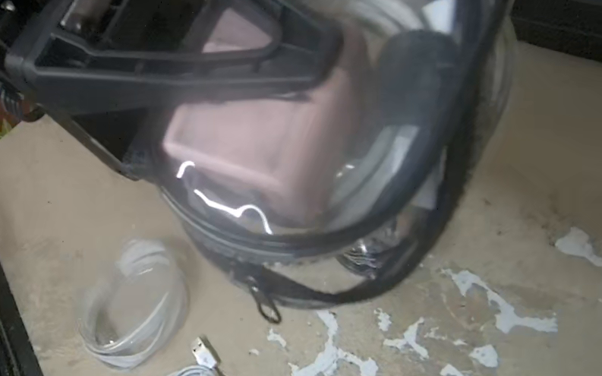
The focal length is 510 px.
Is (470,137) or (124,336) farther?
(124,336)

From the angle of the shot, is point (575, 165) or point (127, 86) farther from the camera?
point (575, 165)

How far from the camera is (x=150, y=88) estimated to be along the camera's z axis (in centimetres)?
12.7

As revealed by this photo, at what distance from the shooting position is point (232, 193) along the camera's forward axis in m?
0.124

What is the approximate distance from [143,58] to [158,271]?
0.380 meters

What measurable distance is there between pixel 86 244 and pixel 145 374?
6.01 inches

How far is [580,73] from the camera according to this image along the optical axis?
503mm

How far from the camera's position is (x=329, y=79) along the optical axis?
12.4 cm

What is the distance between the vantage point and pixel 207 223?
0.123 meters

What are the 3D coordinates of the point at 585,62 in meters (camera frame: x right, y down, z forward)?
(0.222, -0.101, 0.508)

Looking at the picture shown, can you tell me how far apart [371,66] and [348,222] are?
36 mm

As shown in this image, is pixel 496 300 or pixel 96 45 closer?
pixel 96 45

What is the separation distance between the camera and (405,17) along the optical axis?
12.9cm

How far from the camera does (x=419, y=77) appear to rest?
0.123m

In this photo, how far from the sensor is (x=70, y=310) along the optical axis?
0.476 meters

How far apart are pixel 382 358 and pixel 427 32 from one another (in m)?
0.320

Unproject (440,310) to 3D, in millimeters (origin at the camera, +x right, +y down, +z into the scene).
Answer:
(90, 78, 422)

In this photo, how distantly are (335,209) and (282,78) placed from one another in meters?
0.030

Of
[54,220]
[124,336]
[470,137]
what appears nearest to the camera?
[470,137]

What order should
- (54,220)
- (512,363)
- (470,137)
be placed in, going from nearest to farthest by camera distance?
(470,137)
(512,363)
(54,220)

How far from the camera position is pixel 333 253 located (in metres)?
0.116

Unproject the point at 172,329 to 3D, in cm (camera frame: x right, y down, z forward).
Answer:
(-11.3, 11.5, 44.7)

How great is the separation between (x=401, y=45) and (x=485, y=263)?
1.091 ft
